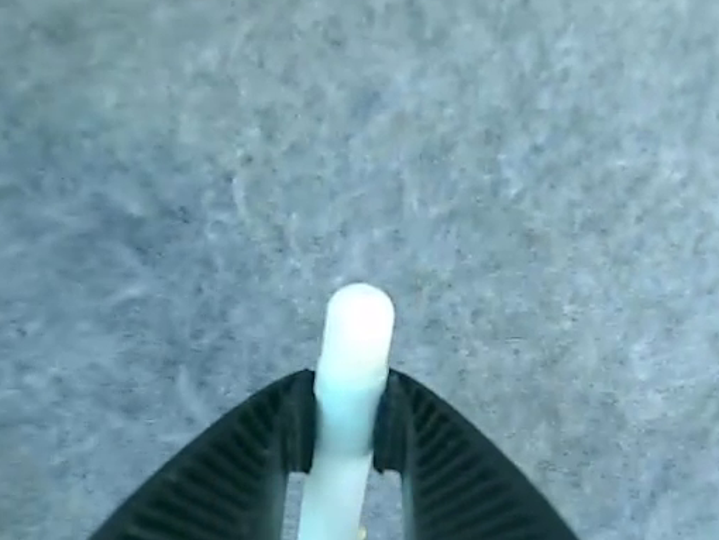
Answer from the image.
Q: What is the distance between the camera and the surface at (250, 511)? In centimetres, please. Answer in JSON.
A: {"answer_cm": 9.0}
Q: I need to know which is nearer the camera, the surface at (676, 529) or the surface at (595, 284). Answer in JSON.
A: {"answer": "surface at (595, 284)"}
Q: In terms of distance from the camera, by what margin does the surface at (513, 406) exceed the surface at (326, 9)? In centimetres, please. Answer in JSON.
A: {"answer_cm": 4.3}
